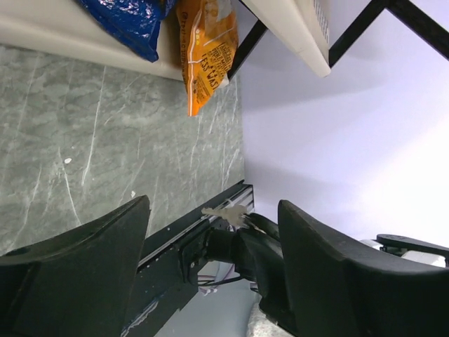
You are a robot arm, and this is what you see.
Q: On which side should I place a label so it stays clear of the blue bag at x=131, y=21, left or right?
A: Right.
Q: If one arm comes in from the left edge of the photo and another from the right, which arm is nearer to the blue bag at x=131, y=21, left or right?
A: Left.
